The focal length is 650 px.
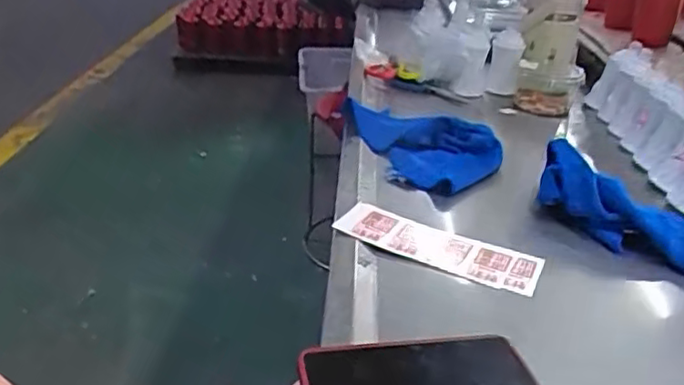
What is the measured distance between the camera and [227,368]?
1.591 m

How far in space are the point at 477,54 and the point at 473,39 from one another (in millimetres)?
27

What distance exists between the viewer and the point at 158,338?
1.638 meters

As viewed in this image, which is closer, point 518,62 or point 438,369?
point 438,369

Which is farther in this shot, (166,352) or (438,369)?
(166,352)

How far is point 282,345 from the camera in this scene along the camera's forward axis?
162.0 cm

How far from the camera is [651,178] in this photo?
0.871 metres

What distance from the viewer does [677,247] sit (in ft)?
2.211

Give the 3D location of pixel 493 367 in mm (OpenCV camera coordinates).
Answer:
(112, 129, 475)

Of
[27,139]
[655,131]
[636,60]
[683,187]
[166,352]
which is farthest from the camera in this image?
[27,139]

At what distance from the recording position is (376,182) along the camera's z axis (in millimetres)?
800

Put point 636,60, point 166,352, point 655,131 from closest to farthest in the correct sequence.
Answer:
point 655,131 → point 636,60 → point 166,352

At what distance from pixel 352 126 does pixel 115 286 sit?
110.7 cm

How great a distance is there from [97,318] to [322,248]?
633 mm

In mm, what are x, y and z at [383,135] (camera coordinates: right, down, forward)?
(59, -80, 915)

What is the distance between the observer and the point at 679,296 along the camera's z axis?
66.4 centimetres

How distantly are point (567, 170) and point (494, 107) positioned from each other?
0.408 m

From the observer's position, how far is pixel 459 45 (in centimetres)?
113.6

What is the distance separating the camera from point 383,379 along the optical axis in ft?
1.508

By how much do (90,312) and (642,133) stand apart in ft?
4.574

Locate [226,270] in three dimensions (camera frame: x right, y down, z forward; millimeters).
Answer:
(-324, 219, 1822)

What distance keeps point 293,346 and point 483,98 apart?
805 mm
